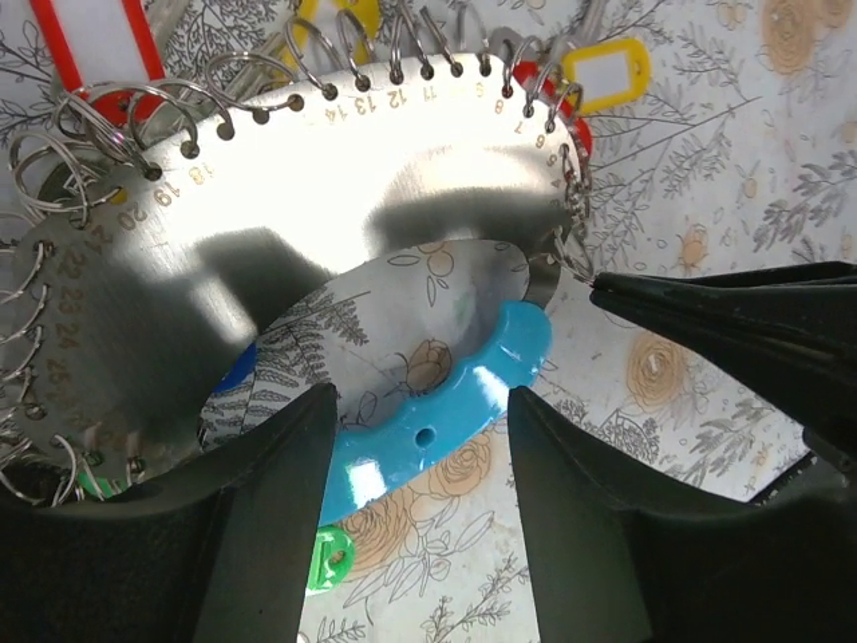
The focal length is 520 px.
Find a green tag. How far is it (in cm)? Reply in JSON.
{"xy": [331, 563], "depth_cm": 16.6}
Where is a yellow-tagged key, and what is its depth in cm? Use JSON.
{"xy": [611, 70], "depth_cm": 19.4}
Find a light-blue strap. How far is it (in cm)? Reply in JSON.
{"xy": [376, 461], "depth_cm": 15.9}
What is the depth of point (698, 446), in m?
0.26
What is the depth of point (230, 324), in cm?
13.4
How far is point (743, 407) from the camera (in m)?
0.27
